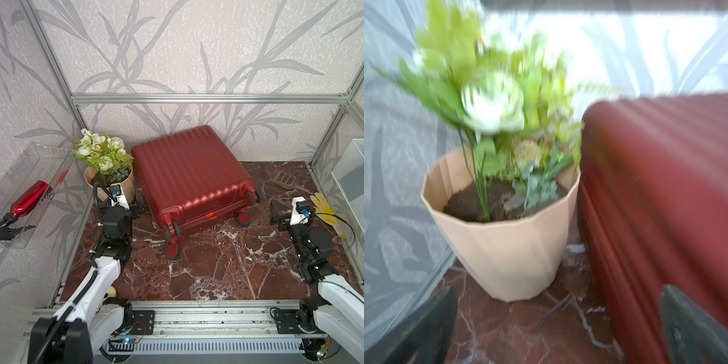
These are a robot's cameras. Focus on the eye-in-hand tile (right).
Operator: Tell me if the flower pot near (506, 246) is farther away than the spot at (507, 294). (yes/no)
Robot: no
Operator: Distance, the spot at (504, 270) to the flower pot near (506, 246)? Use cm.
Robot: 4.5
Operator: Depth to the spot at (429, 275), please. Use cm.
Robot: 39.7
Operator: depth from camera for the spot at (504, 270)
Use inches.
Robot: 9.5
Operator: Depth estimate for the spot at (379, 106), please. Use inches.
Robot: 11.8
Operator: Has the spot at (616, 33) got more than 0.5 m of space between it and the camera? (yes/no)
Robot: no
